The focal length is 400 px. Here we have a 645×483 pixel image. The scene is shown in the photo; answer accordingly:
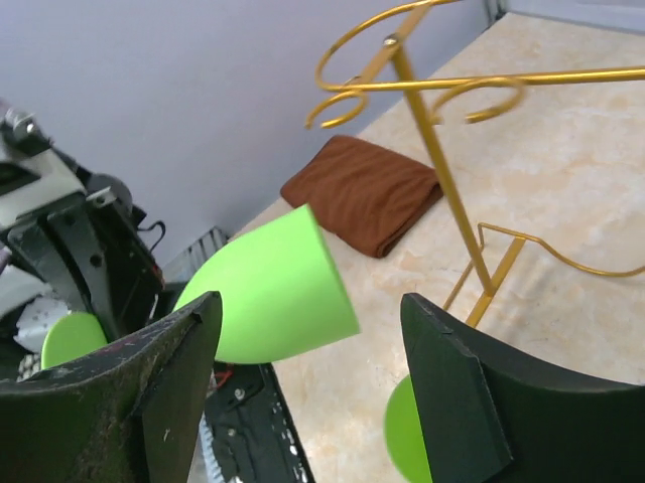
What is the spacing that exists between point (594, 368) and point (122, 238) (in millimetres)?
432

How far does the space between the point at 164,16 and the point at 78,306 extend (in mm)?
521

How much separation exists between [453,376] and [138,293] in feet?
0.92

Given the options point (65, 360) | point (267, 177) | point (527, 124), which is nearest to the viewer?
point (65, 360)

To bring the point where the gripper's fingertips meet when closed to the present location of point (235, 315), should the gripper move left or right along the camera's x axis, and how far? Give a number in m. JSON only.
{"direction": "left", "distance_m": 0.042}

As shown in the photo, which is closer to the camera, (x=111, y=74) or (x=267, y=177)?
(x=111, y=74)

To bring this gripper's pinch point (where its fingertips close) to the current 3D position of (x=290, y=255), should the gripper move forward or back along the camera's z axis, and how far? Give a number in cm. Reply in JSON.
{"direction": "forward", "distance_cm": 5.7}

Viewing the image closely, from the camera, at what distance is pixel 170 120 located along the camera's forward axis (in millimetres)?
687

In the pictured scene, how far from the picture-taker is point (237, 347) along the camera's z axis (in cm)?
21.5

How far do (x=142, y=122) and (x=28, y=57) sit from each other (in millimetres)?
169

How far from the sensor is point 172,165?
73.3 centimetres

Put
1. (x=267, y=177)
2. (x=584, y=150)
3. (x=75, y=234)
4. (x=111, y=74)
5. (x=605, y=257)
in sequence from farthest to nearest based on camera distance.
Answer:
(x=267, y=177)
(x=111, y=74)
(x=584, y=150)
(x=605, y=257)
(x=75, y=234)

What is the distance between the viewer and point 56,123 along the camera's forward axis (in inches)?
24.54

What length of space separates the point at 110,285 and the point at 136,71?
19.14 inches

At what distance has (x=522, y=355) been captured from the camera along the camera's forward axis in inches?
3.38

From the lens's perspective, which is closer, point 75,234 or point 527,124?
point 75,234

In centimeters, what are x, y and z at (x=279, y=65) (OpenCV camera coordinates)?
(-7.7, -32.2, 70.5)

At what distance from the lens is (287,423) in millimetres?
496

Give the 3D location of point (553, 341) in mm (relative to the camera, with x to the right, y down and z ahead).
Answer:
(233, 98, 394)

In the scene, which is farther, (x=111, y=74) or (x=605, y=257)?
(x=111, y=74)

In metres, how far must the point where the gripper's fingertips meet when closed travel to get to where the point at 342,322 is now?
0.07

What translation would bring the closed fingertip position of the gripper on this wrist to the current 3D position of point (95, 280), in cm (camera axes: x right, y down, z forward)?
(-15.3, 0.4, 12.1)

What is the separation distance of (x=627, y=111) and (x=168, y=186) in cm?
73.1

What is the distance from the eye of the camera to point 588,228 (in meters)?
0.44

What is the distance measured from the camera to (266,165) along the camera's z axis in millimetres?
805

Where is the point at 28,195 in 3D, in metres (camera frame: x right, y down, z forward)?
(-0.202, -0.034, 0.269)

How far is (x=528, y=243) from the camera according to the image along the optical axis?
1.530ft
